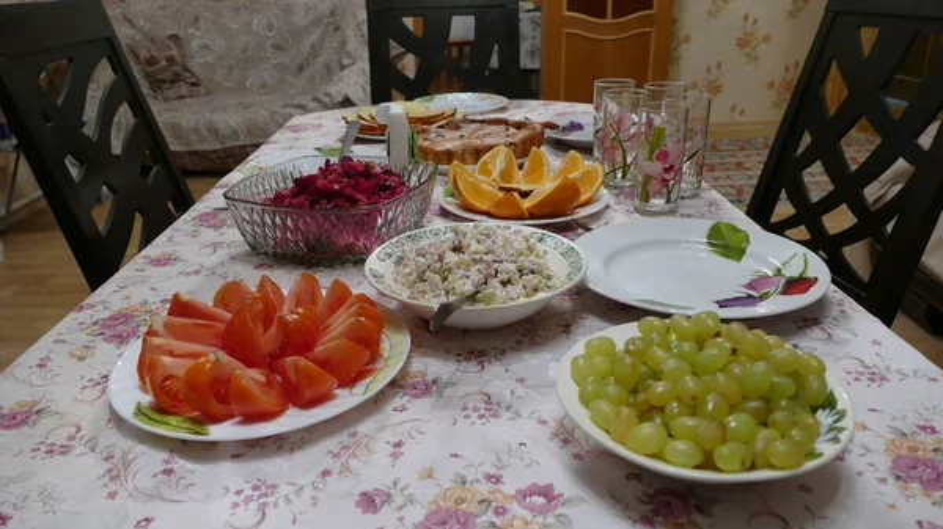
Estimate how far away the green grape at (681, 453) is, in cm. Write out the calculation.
Endpoints: (663, 450), (704, 457)
True size ≈ 2.7 cm
Apparent size = √((704 − 663)² + (457 − 450)²) = 42 px
Focal length ≈ 710 px
Distance = focal length × true size ÷ apparent size = 710 × 2.7 ÷ 42 = 45.6 cm
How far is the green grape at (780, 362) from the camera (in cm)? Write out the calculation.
Endpoints: (766, 358), (798, 358)
True size ≈ 2.3 cm
Apparent size = 798 − 766 = 32 px
Distance = focal length × true size ÷ apparent size = 710 × 2.3 ÷ 32 = 51.0 cm
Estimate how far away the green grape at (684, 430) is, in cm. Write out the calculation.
Endpoints: (670, 422), (704, 422)
True size ≈ 2.3 cm
Apparent size = 704 − 670 = 34 px
Distance = focal length × true size ÷ apparent size = 710 × 2.3 ÷ 34 = 48.0 cm
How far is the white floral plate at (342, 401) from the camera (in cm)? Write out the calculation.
Endpoints: (108, 399), (408, 359)
True size ≈ 25.3 cm
Apparent size = √((408 − 108)² + (399 − 359)²) = 303 px
Distance = focal length × true size ÷ apparent size = 710 × 25.3 ÷ 303 = 59.3 cm
